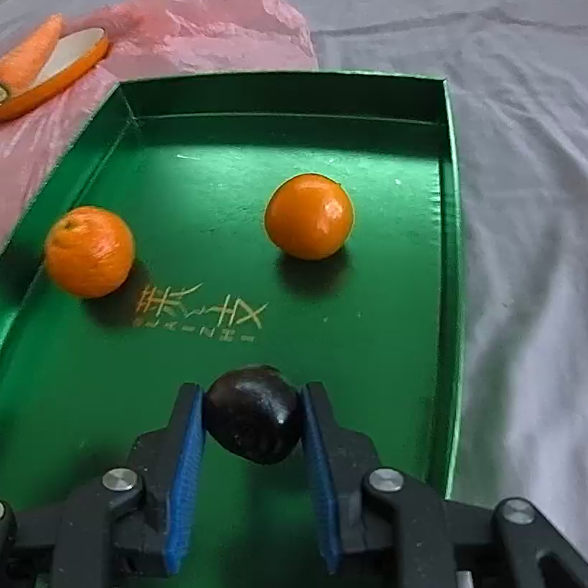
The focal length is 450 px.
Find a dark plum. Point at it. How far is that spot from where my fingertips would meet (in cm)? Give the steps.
Where the fingertips would meet: at (253, 403), depth ≈ 12.9 cm
Dark plum: at (255, 414), depth ≈ 10.9 cm
Ahead = object depth - fingertip depth = 10.9 - 12.9 = -2.0 cm
Right of the fingertips ≈ 0.0 cm
Down from the fingertips ≈ -0.3 cm
Total distance = sqrt(ahead^2 + right^2 + down^2) = sqrt((-2.0)^2 + 0.0^2 + (-0.3)^2) = 2.0 cm
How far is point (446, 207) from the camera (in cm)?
19.9
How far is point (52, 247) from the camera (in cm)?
19.6
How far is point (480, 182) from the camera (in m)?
0.210
